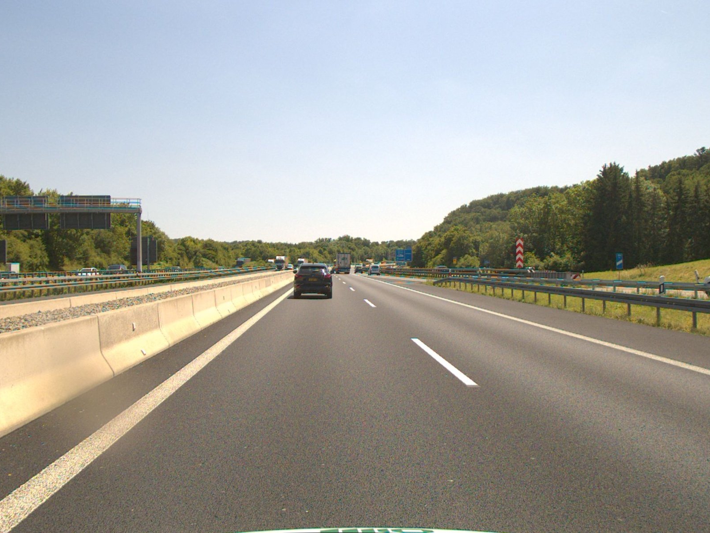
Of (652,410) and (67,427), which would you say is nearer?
(67,427)

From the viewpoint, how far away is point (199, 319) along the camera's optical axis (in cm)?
1691

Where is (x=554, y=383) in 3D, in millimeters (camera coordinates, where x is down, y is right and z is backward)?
(1461, 2613, -9483)

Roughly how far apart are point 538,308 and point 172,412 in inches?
830

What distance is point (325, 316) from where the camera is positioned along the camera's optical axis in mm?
21340

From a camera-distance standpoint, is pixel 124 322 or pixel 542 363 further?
pixel 542 363

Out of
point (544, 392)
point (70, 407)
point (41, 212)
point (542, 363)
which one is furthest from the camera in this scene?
point (41, 212)

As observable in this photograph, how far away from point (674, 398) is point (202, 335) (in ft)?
32.0

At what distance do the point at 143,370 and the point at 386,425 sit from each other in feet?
15.7

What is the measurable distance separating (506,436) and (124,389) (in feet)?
15.6

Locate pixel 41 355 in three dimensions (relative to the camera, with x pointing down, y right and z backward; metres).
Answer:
(0.90, -3.34, -7.56)

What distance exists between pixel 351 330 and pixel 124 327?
7029 mm

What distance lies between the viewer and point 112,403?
7886 mm

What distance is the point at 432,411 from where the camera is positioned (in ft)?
25.2

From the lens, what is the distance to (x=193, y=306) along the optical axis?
1655cm

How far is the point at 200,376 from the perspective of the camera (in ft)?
32.0

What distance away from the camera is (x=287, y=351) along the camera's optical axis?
41.7 ft

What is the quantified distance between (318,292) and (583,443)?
84.5 ft

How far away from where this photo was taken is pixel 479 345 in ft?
46.0

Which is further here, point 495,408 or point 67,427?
point 495,408

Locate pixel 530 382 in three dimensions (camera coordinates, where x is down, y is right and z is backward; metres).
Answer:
(1.45, 2.31, -9.47)

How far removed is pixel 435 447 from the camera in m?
6.09

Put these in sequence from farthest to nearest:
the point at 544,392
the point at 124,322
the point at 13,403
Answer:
the point at 124,322 > the point at 544,392 > the point at 13,403
